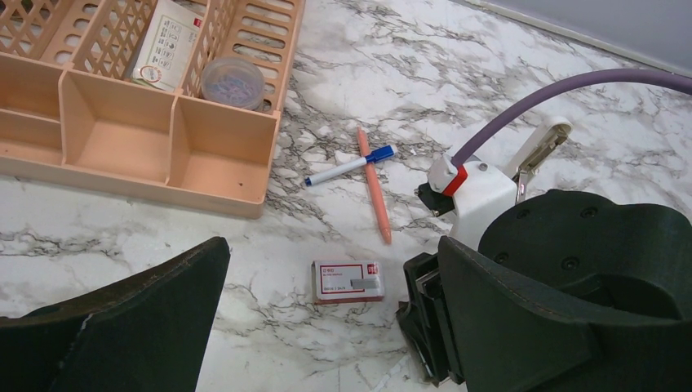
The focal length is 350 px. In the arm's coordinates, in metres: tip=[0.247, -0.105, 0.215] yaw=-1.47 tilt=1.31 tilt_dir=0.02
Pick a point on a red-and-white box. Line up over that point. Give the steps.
Red-and-white box: pixel (347, 281)
Spot straight below the gripper: (279, 307)
Gap right in the image ≈ 0.061 m
Gap up in the image ≈ 0.024 m
Image right, in the arm's axes = (cos(yaw), sin(yaw)) = (cos(-1.47), sin(-1.47)) = (0.101, -0.995)
Image up, in the arm's axes = (-sin(yaw), cos(yaw)) = (0.995, 0.101)
Move = gap right · image right + gap up · image up = 0.061 · (0.101, -0.995) + 0.024 · (0.995, 0.101) = (0.030, -0.058) m
New position = tip + move = (0.247, -0.105) + (0.030, -0.058) = (0.277, -0.163) m
Distance to move = √(0.030² + (-0.058)²) = 0.065 m
Lined up before the move (within 0.02 m)? 0.065 ≥ 0.02, so no
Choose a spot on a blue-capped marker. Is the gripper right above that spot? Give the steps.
Blue-capped marker: pixel (385, 151)
Spot straight below the gripper: (279, 307)
Gap right in the image ≈ 0.101 m
Gap up in the image ≈ 0.167 m
Image right, in the arm's axes = (cos(yaw), sin(yaw)) = (cos(-1.47), sin(-1.47)) = (0.101, -0.995)
Image up, in the arm's axes = (-sin(yaw), cos(yaw)) = (0.995, 0.101)
Move = gap right · image right + gap up · image up = 0.101 · (0.101, -0.995) + 0.167 · (0.995, 0.101) = (0.176, -0.084) m
New position = tip + move = (0.247, -0.105) + (0.176, -0.084) = (0.423, -0.189) m
Distance to move = √(0.176² + (-0.084)²) = 0.195 m
Lined up (within 0.02 m)? 0.195 ≥ 0.02, so no
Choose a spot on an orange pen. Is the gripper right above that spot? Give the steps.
Orange pen: pixel (370, 175)
Spot straight below the gripper: (279, 307)
Gap right in the image ≈ 0.089 m
Gap up in the image ≈ 0.143 m
Image right, in the arm's axes = (cos(yaw), sin(yaw)) = (cos(-1.47), sin(-1.47)) = (0.101, -0.995)
Image up, in the arm's axes = (-sin(yaw), cos(yaw)) = (0.995, 0.101)
Move = gap right · image right + gap up · image up = 0.089 · (0.101, -0.995) + 0.143 · (0.995, 0.101) = (0.151, -0.074) m
New position = tip + move = (0.247, -0.105) + (0.151, -0.074) = (0.398, -0.179) m
Distance to move = √(0.151² + (-0.074)²) = 0.168 m
Lined up (within 0.02 m)? 0.168 ≥ 0.02, so no
